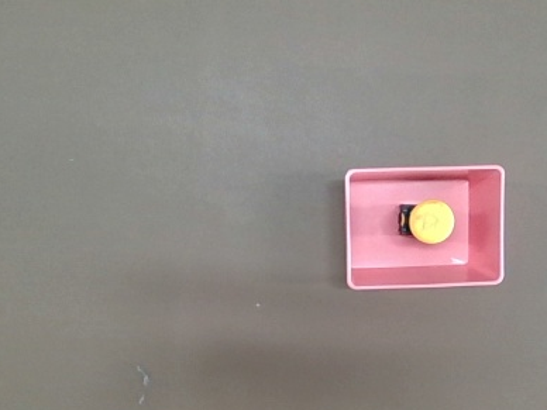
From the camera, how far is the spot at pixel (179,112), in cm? 56.0 cm.
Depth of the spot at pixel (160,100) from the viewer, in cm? 56.0 cm.
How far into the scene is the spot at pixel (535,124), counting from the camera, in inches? 22.0 in.
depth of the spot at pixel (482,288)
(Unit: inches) 22.1 in.
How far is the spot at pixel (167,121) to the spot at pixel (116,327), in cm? 21.9 cm.
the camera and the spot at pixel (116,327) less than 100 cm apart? Yes.
